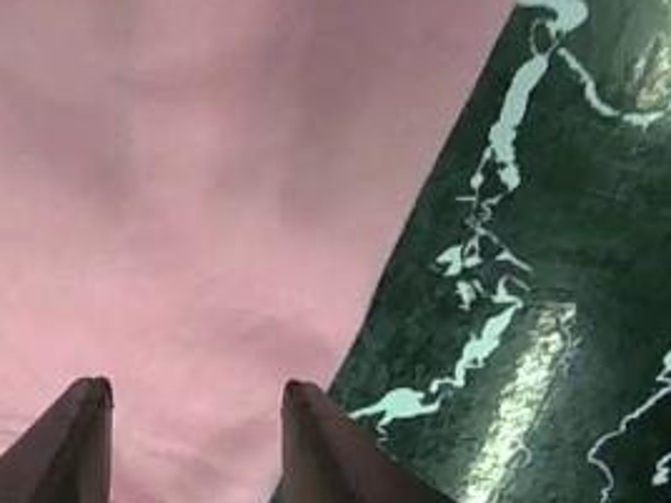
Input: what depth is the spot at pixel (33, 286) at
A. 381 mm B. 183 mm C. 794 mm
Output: B
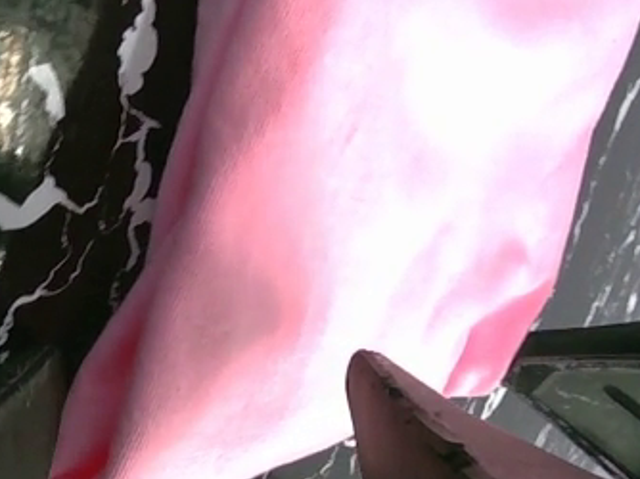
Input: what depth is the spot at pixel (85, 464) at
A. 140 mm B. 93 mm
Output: A
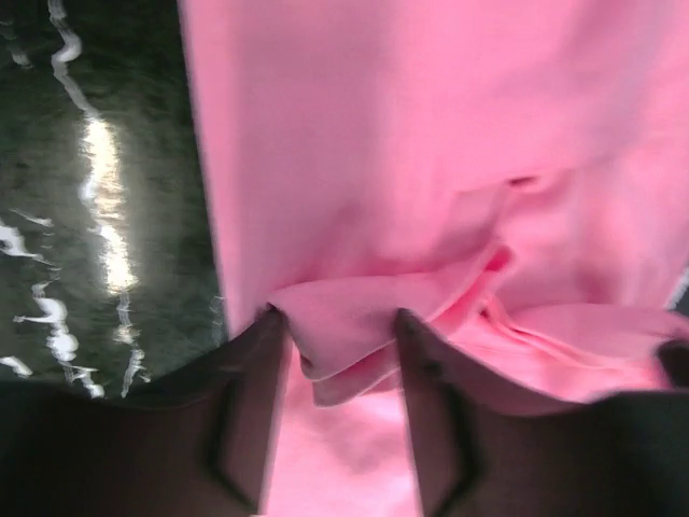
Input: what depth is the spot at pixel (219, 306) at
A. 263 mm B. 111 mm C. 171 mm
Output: C
